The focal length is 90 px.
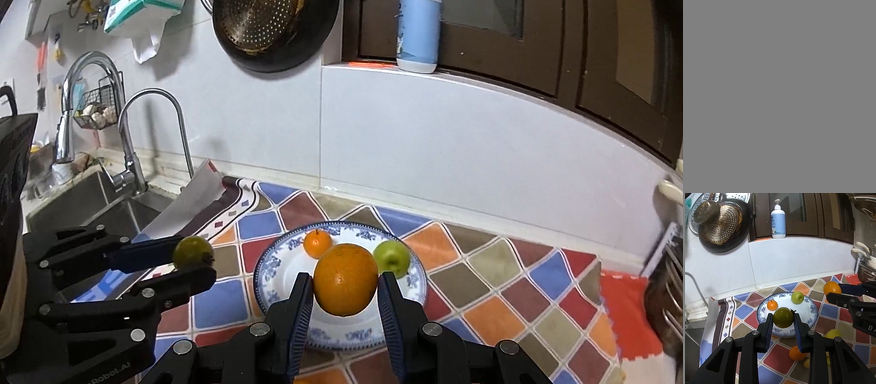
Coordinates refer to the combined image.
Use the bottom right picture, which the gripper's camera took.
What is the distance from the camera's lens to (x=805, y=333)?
0.075 m

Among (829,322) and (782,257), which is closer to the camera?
(829,322)

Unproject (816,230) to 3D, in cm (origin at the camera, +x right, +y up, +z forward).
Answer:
(19.3, 32.6, 39.7)

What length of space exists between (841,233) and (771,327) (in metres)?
0.702

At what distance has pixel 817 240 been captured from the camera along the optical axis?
14.34 inches

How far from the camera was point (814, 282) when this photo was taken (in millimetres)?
431

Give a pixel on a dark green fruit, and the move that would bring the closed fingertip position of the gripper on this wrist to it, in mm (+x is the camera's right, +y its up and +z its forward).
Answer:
[783, 317], offset (0, 7, -27)

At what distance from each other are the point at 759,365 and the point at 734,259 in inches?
14.48

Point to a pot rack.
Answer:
(872, 269)

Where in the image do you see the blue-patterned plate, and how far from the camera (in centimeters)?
(811, 310), 30.2 centimeters

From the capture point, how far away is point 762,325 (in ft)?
0.302

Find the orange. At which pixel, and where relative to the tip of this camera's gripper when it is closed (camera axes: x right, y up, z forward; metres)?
(832, 288), offset (0.081, 0.042, 0.001)

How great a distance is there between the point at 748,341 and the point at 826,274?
20.21 inches

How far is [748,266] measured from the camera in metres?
0.347

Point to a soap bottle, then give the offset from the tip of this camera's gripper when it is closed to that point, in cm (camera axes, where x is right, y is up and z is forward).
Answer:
(778, 222), offset (-1.5, 30.6, 16.4)

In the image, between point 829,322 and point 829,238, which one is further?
point 829,238

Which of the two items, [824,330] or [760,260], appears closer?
[824,330]

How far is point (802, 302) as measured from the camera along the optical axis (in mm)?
349

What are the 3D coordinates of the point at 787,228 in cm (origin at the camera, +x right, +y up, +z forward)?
(3.2, 29.0, 36.7)

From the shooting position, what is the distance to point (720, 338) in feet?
0.736

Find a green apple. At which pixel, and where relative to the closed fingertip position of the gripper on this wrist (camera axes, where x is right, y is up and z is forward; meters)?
[797,297], offset (0.060, 0.008, 0.200)

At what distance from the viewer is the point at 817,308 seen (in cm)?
31.8

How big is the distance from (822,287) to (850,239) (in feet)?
1.643
